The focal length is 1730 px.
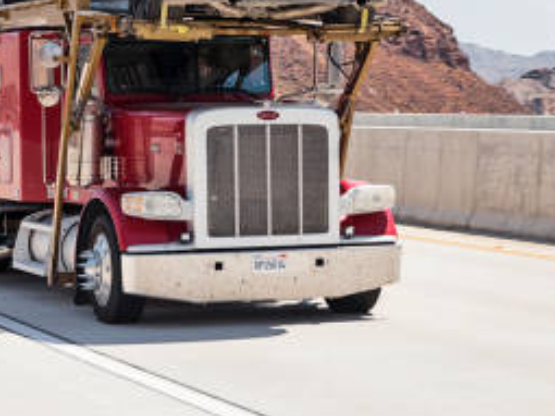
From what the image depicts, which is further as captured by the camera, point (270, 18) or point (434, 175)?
point (434, 175)

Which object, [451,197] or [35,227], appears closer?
[35,227]

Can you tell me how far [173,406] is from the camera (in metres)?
8.77

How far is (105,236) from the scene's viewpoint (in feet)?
39.4

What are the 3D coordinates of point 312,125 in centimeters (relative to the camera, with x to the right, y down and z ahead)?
(24, -58, 1205)

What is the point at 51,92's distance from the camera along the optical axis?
1284 centimetres

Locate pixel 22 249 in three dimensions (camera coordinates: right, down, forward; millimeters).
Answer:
(-1998, 323, 13751)

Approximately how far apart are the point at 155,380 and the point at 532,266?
7.06m

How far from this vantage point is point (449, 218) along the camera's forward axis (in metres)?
20.8

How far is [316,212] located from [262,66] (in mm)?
1660

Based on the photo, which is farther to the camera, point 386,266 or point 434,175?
point 434,175

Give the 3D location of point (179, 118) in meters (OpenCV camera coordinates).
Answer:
(-0.67, -0.61, 11.87)

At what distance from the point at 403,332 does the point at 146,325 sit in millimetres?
1794

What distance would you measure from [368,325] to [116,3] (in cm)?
304

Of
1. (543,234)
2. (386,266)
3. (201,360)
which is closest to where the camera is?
(201,360)

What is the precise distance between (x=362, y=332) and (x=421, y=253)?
5.79 m

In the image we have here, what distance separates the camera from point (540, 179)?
1913 cm

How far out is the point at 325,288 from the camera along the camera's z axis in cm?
1194

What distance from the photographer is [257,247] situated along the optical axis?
38.6ft

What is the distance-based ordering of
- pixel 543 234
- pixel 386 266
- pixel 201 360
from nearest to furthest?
1. pixel 201 360
2. pixel 386 266
3. pixel 543 234

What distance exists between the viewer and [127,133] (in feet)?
40.5

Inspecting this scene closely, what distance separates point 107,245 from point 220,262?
861mm

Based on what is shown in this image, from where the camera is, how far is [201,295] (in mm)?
11584
